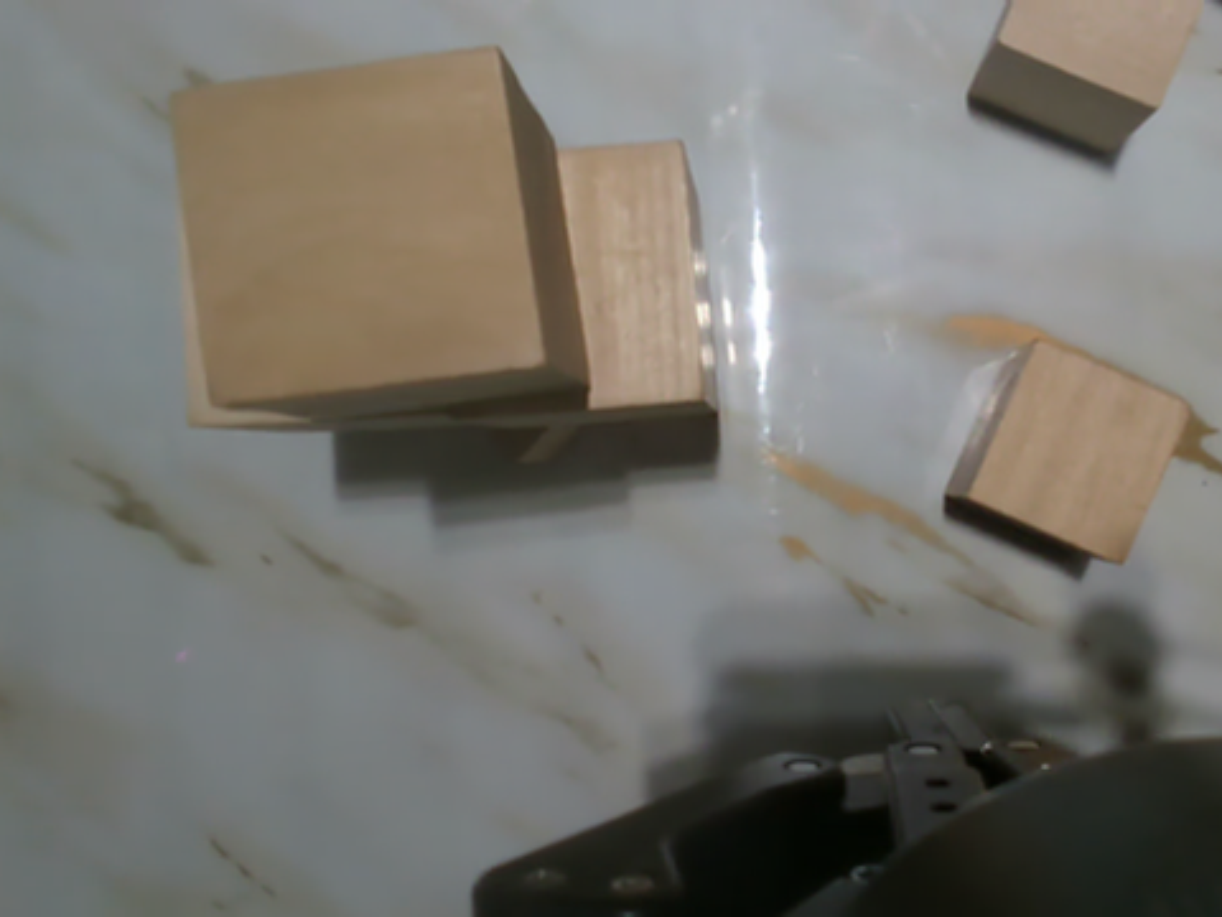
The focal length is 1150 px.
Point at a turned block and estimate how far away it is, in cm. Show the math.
Position in the image: (1062, 467)
Edges: (1034, 531), (1106, 368)
Size in pixels = √((1106 - 1034)² + (531 - 368)²) = 178 px
True size ≈ 5.1 cm
Depth = focal length · true size / size in pixels = 1150 · 5.1 / 178 = 32.9 cm
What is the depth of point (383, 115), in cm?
20.6
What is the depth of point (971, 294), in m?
0.378
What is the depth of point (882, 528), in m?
0.378
